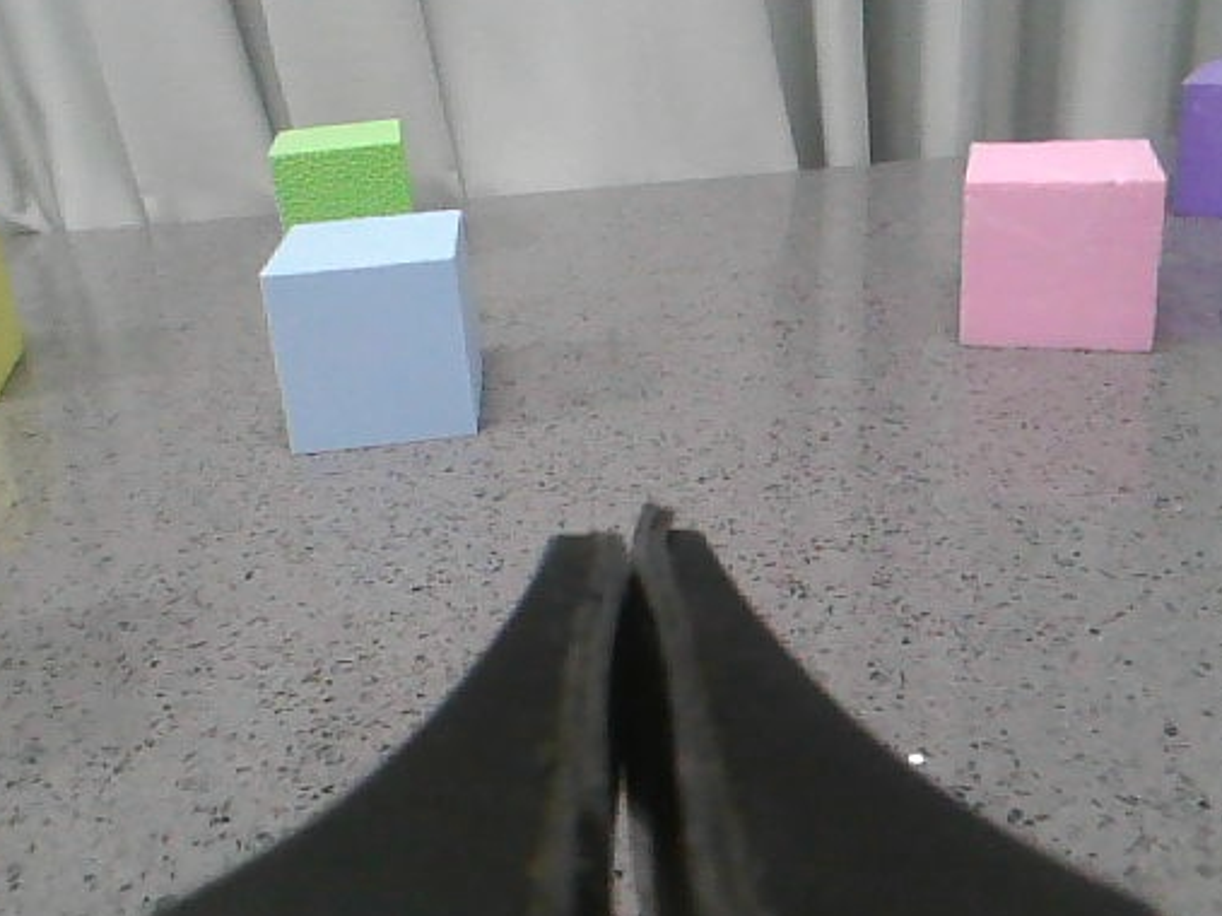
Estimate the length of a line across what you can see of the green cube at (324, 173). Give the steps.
True size ≈ 6.0 cm
Edge pixels: (275, 180), (407, 162)
Apparent size = sqrt((407 - 275)^2 + (180 - 162)^2) = 133 px
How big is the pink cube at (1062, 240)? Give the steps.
True size ≈ 7.6 cm
Edge pixels: (1058, 346), (1066, 141)
Apparent size = sqrt((1066 - 1058)^2 + (346 - 141)^2) = 205 px
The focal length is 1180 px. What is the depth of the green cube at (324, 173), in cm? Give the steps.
Depth = focal length * true size / apparent size = 1180 * 6.0 / 133 = 53.2 cm
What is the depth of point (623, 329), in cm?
46.7
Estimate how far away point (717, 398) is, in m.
0.398
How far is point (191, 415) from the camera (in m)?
0.422
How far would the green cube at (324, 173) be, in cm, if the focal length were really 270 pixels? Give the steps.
Depth = focal length * true size / apparent size = 270 * 6.0 / 133 = 12.2 cm
